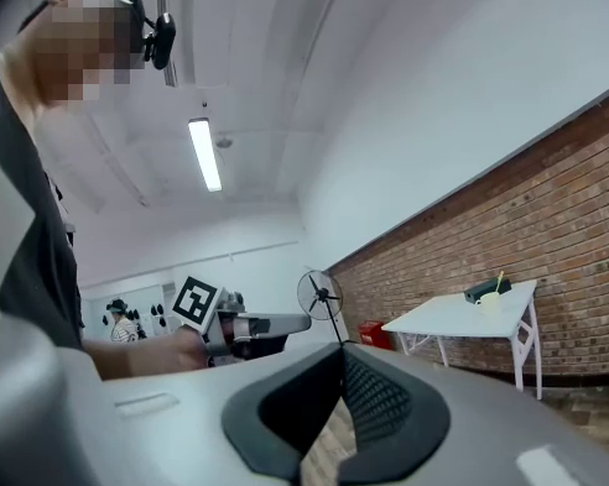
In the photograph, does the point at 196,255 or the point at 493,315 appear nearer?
the point at 493,315

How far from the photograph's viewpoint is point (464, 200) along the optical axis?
0.912m

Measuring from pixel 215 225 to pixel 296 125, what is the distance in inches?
86.57

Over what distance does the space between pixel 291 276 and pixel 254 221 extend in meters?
1.227

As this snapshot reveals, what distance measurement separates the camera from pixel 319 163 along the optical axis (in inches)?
100.70

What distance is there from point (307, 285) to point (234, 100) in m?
2.546

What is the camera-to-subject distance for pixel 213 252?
10.527 feet

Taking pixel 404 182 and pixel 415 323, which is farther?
pixel 404 182

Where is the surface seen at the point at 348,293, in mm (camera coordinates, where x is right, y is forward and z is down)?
(659, 2724, 781)

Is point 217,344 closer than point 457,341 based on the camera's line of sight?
Yes

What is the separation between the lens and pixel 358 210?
6.181ft

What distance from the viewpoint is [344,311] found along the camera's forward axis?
9.762 feet

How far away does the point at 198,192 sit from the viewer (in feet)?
10.815

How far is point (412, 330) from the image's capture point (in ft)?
2.612

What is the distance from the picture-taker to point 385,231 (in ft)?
5.064

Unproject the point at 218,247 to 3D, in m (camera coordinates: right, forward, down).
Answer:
(-1.518, 3.252, 0.075)

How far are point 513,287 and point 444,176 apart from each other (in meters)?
0.784

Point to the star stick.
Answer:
(498, 285)
